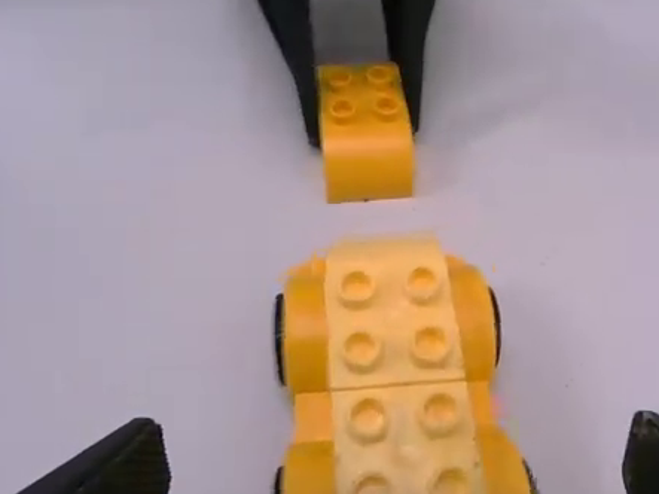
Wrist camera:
The z-distance from the camera to the spot at (449,43) is 0.26 metres.
The distance from the camera to the spot at (515,320) is 0.18 metres.
Of the spot at (399,323) and the spot at (296,23), the more remote from the camera is the spot at (296,23).
Looking through the camera, the spot at (66,338) is about 0.19 metres away.
